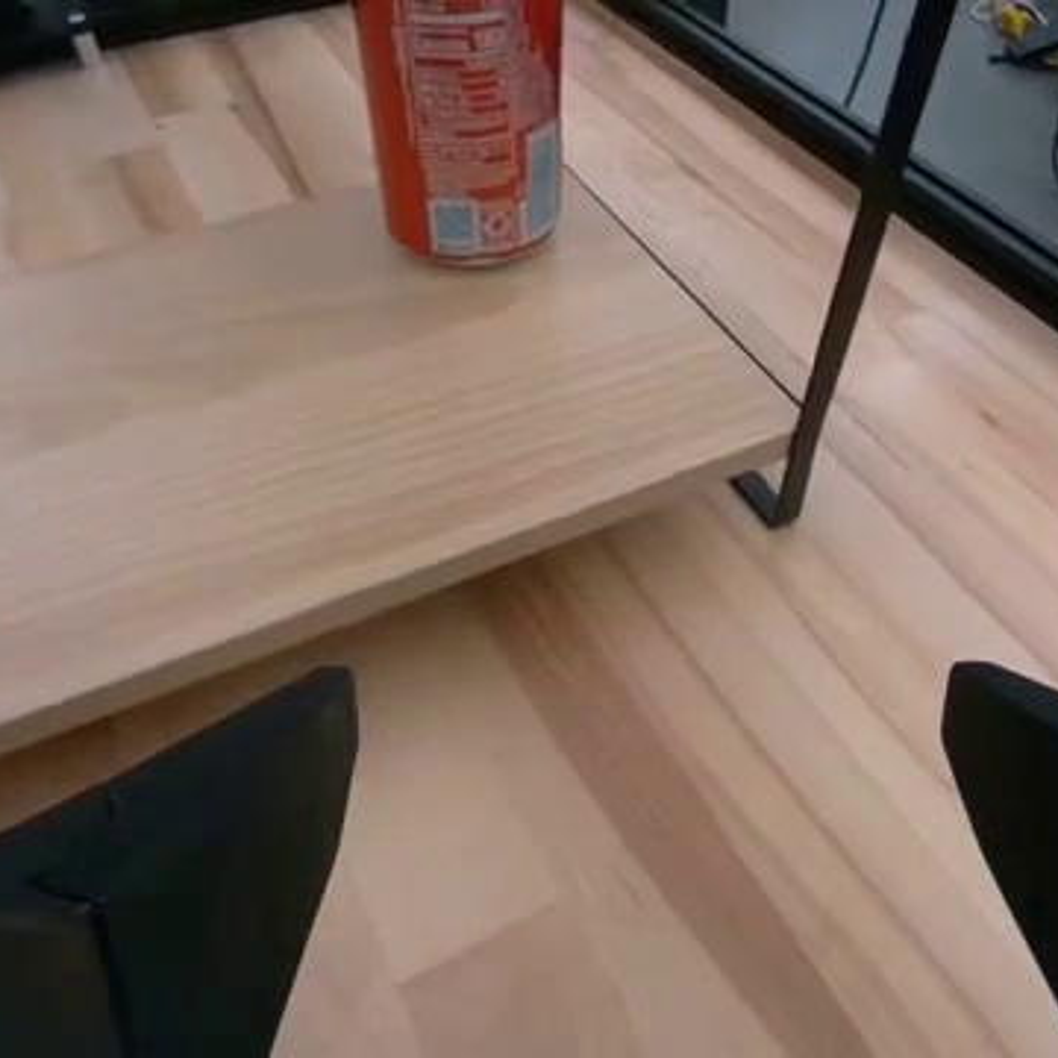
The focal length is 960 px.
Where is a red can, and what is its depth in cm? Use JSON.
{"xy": [456, 54], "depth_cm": 28.4}
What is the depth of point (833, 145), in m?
0.483
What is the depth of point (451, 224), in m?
0.329
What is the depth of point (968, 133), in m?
2.167
